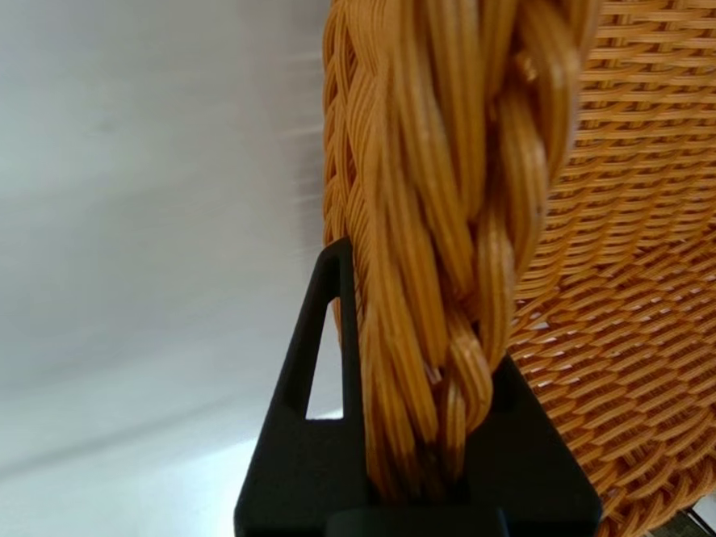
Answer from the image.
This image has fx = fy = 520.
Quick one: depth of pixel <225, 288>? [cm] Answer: Roughly 18.0 cm
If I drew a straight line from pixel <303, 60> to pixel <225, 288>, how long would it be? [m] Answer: Roughly 0.079 m
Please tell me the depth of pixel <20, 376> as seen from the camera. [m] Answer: Roughly 0.164 m
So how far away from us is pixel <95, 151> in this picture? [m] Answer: Roughly 0.138 m
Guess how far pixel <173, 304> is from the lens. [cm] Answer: Roughly 17.4 cm
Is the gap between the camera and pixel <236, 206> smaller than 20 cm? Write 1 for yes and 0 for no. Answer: 1
